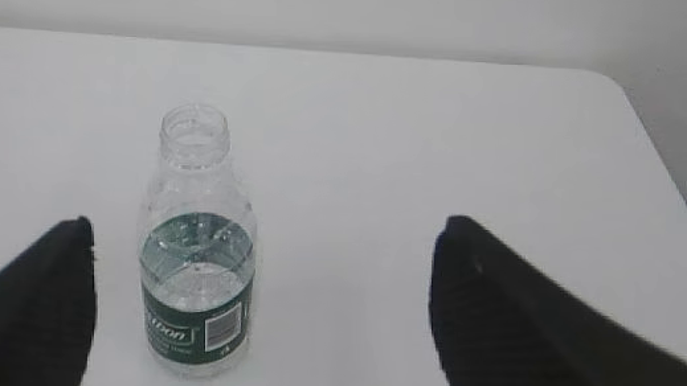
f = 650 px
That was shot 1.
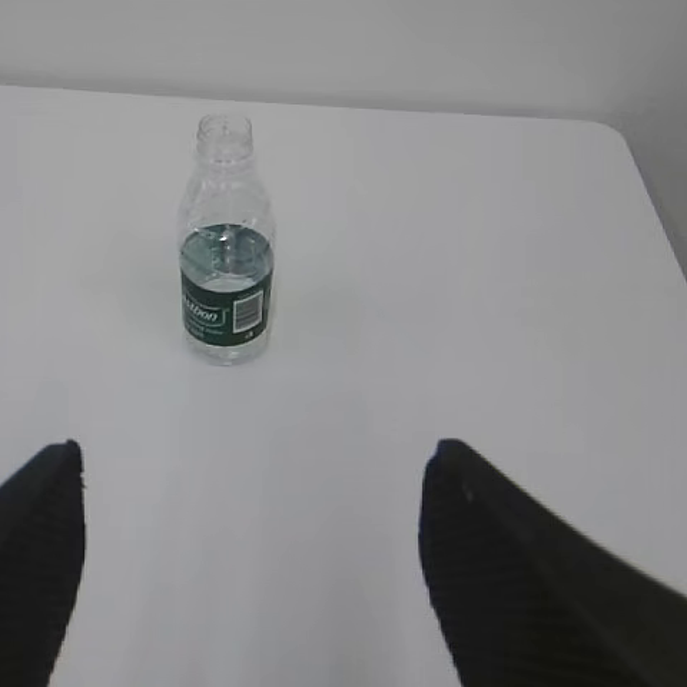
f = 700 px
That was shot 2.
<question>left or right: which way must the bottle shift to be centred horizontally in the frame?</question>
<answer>right</answer>
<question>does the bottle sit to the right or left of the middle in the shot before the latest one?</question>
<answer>left</answer>
